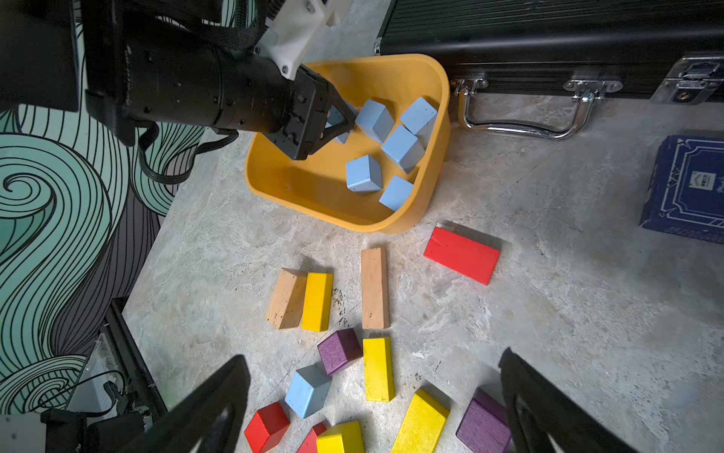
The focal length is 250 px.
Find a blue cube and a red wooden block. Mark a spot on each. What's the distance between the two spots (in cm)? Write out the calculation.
Blue cube: at (310, 384), depth ~ 25.0 cm
Red wooden block: at (471, 258), depth ~ 22.2 cm
Gap in the image plane ~ 18.9 cm
Depth gap = 25.0 - 22.2 = 2.8 cm
Distance = sqrt(gap in the image plane**2 + depth gap**2) = sqrt(18.9**2 + 2.8**2) = 19.1 cm
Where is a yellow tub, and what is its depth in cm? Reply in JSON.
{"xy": [305, 184], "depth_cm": 34.8}
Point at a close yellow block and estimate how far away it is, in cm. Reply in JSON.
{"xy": [426, 417], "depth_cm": 20.9}
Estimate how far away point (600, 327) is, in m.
0.185
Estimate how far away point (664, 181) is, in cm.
17.3
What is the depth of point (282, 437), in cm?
28.2
